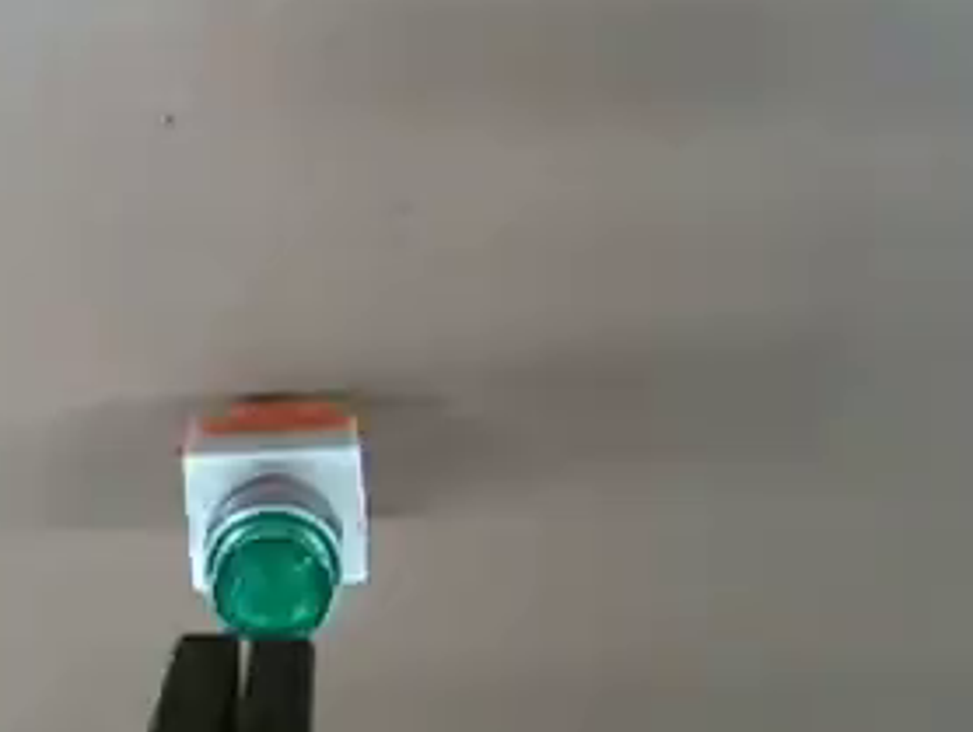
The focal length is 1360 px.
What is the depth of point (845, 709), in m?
0.348
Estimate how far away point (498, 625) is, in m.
0.341
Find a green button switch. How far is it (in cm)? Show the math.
Location: (271, 555)
Edges: (215, 572), (337, 572)
Size in the image = 337 − 215 = 122 px
Physical size ≈ 2.3 cm
Depth = focal length × physical size ÷ size in the image = 1360 × 2.3 ÷ 122 = 25.6 cm
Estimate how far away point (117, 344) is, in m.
0.324
